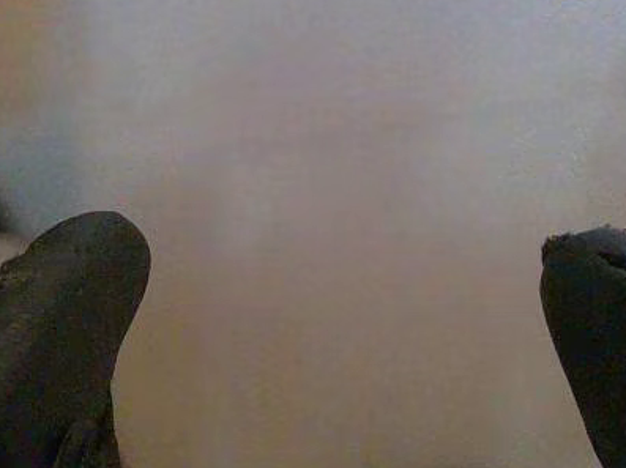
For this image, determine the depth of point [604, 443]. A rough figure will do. That's 0.09m.
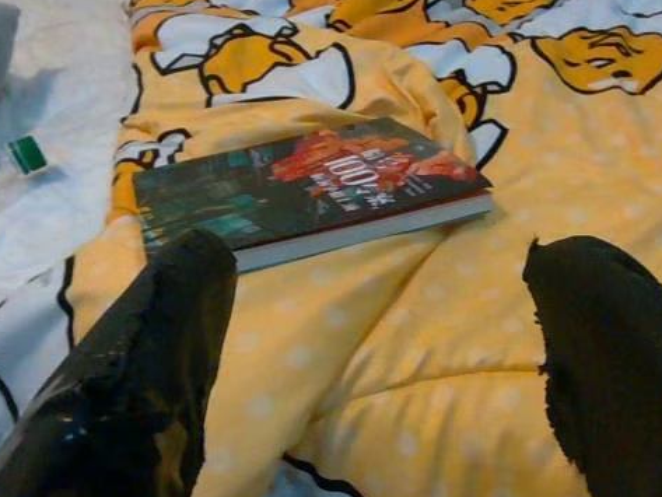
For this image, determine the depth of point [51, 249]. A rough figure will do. That's 0.43m.
